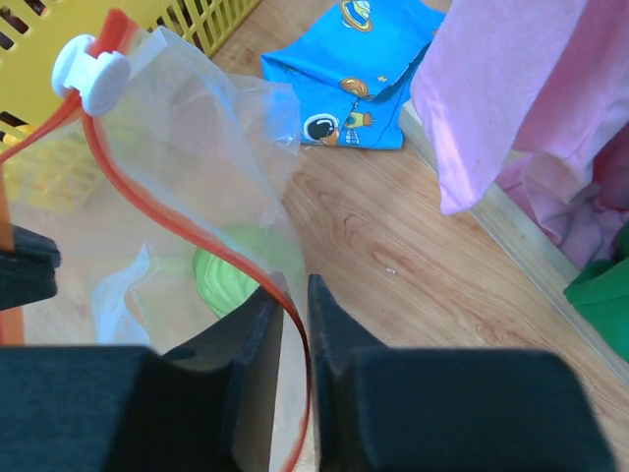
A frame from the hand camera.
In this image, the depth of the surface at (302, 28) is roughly 473 millimeters.
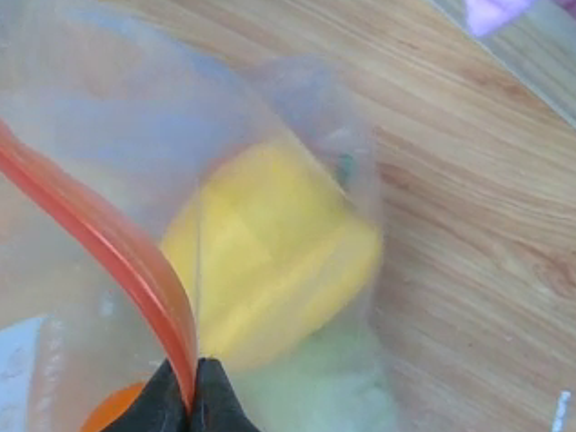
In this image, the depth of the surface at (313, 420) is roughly 367 millimeters.
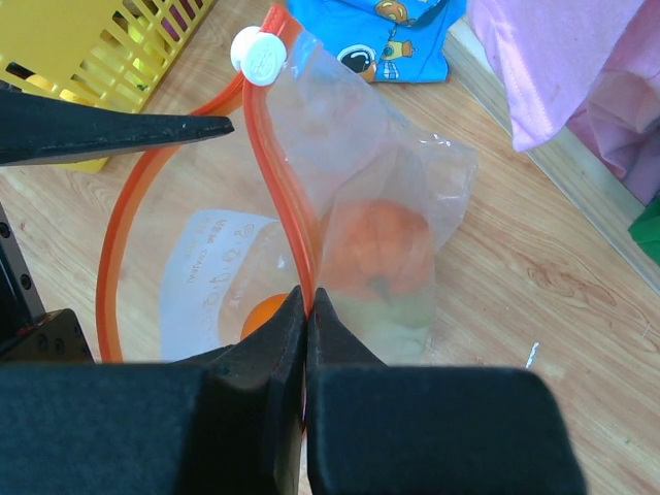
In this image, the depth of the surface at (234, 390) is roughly 41 millimeters.
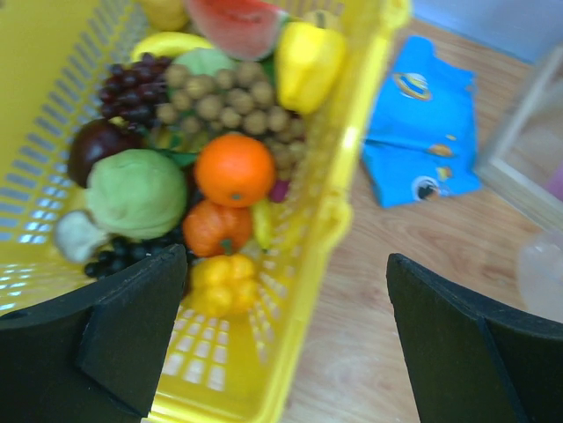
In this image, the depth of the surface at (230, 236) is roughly 378 millimeters.
